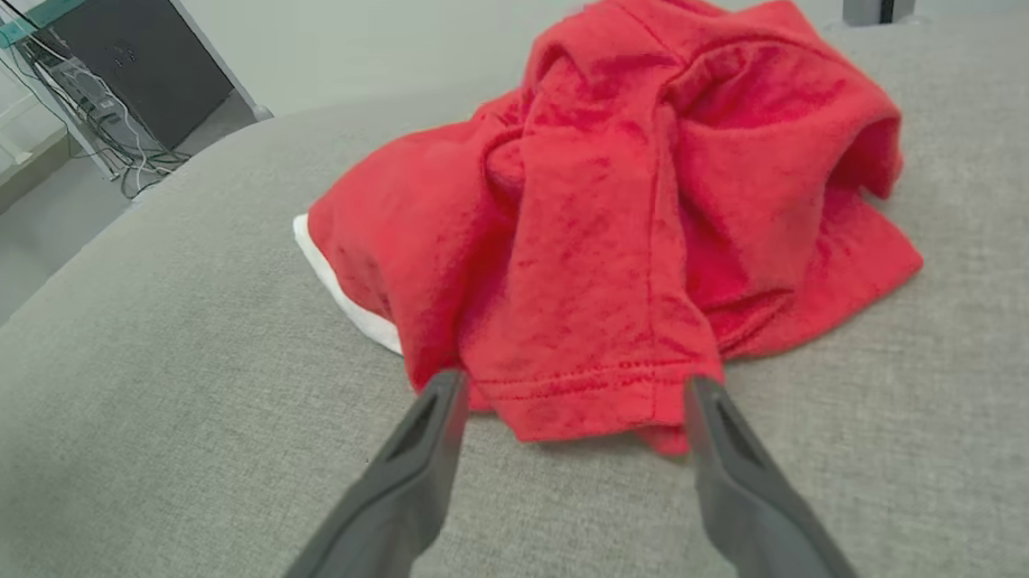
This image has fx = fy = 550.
Q: Ignore everything else; how wide is the red garment? Use a full sentence.
A: Side to side, the width of the red garment is about 10.6 cm.
Q: The length of the red garment is what? Use a full sentence.
A: In the real world, the longest dimension of the red garment is about 16.0 cm.
